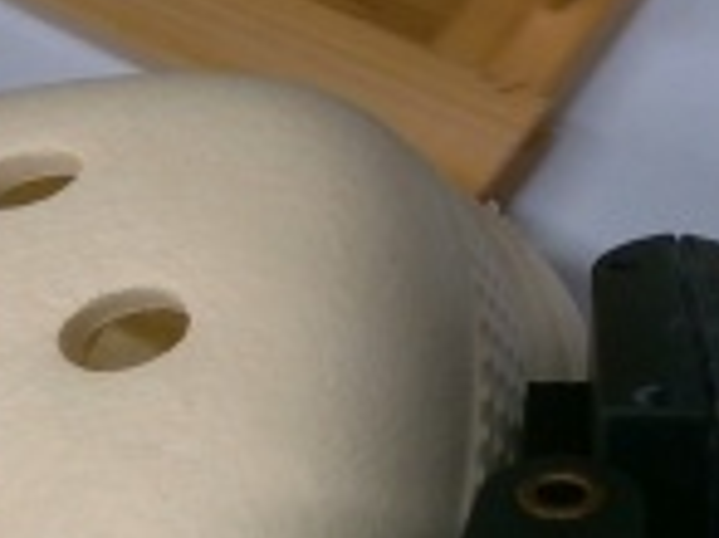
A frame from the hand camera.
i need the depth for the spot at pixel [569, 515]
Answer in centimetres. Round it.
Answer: ~7 centimetres
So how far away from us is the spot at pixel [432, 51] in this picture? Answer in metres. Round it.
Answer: ~0.16 metres
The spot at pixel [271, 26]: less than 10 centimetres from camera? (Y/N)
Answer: N
